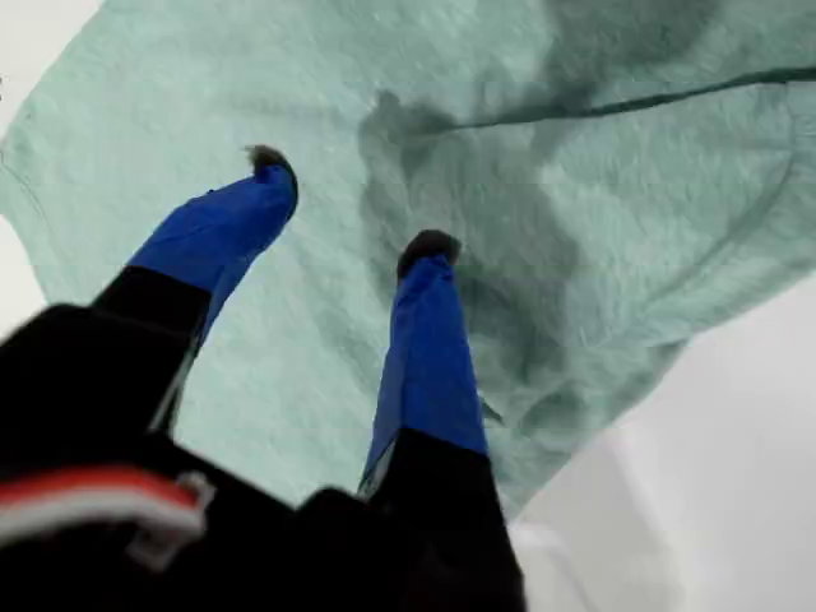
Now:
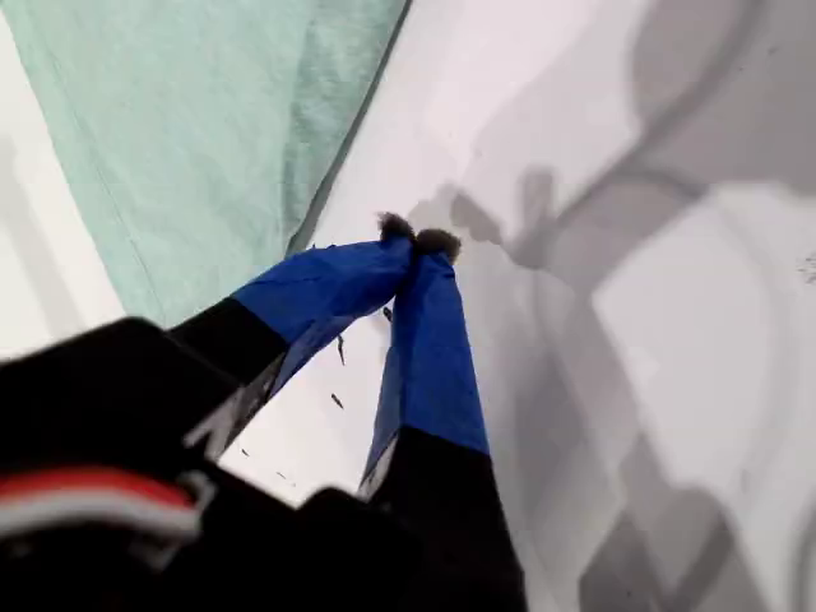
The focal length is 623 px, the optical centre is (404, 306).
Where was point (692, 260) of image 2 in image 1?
out of view
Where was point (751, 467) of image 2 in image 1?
out of view
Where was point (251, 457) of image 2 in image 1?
out of view
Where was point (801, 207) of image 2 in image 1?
out of view
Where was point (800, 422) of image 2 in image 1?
out of view
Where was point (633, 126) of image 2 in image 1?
out of view
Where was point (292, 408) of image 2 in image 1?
out of view
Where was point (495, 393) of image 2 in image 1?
out of view
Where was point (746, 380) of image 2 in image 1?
out of view
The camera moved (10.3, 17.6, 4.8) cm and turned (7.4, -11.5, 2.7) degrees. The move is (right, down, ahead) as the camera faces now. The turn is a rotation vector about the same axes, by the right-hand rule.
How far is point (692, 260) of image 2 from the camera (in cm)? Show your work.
In image 1: out of view, so can't triangulate
Depth ≈ 13.9 cm
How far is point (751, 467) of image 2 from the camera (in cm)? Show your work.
In image 1: out of view, so can't triangulate
Depth ≈ 14.5 cm
